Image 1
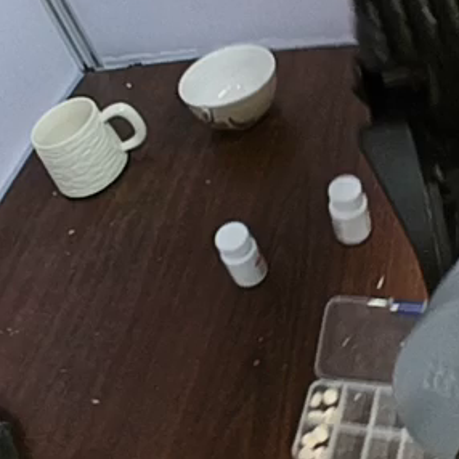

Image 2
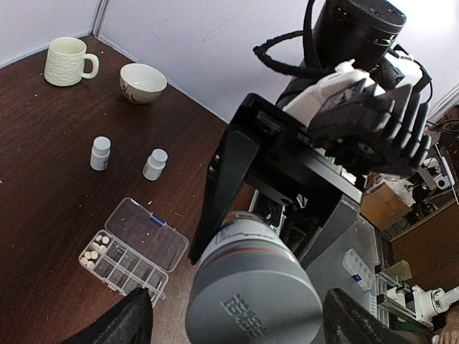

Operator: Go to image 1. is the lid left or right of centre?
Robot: right
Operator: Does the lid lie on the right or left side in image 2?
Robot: left
